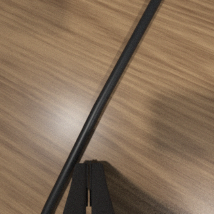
what depth is pixel (151, 55) at
Answer in a sentence.
=> Pixel (151, 55) sits about 107 millimetres away.
What is the depth value of pixel (24, 33)? Tell me briefly.
=> Roughly 117 millimetres.
How far off is pixel (145, 83) from whoever took this picture? Answer in a sentence.
=> Its depth is about 106 millimetres.
Looking at this photo, what's the depth of pixel (154, 79)? Tell me briefly.
=> Estimated at 105 millimetres.
Could you estimate how far pixel (140, 128) is from the camera? Answer in a sentence.
=> I'd estimate 104 millimetres.
Say how far pixel (24, 33) is from pixel (84, 118). Answer in a sentence.
=> I get 73 millimetres.
What's the camera's distance to pixel (111, 95)? Tell me briefly.
=> 107 millimetres or so.
is the camera less than 200 millimetres away from pixel (84, 118)
=> Yes.
